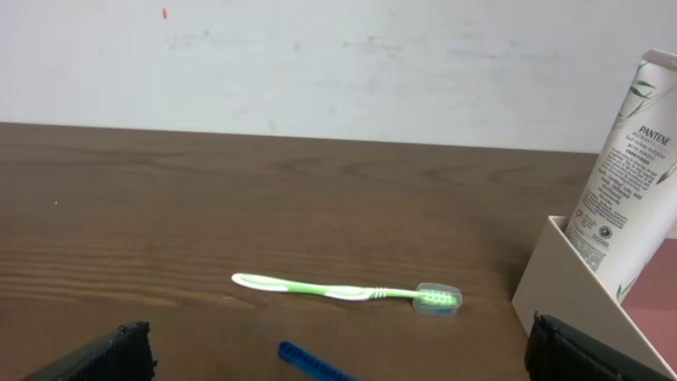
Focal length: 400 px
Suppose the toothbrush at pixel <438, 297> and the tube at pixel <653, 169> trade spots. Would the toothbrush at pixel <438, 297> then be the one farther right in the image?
yes
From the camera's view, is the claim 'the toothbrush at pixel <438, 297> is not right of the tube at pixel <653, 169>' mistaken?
no
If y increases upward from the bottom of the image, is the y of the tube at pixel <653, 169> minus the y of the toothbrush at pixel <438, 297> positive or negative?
positive
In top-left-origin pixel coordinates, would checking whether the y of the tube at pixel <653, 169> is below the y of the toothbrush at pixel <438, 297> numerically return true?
yes
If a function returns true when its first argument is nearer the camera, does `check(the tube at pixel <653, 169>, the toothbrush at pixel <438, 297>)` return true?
yes
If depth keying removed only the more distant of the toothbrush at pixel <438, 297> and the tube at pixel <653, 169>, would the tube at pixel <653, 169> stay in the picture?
yes
